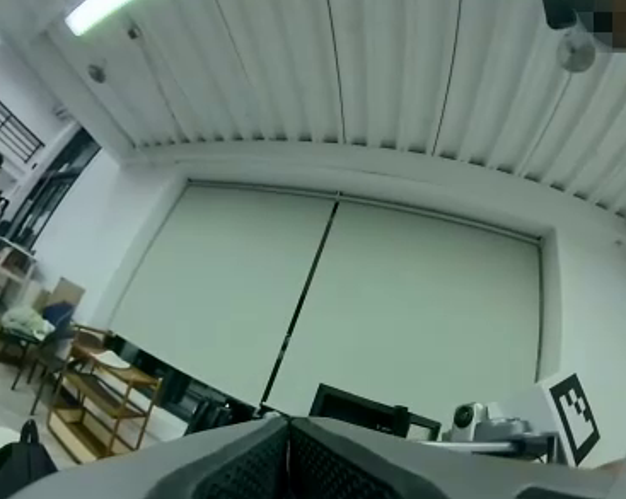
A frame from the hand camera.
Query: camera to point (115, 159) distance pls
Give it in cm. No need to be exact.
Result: Maybe 290 centimetres.
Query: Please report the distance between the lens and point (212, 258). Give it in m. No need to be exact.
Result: 2.18 metres or so.
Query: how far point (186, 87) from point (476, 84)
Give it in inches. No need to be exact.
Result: The distance is about 90 inches.
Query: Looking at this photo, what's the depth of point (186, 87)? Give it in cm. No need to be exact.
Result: I'd say 205 centimetres.
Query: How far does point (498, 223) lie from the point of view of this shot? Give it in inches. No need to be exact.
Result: It's 76 inches away.
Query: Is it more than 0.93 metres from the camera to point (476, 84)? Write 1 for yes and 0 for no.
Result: 1
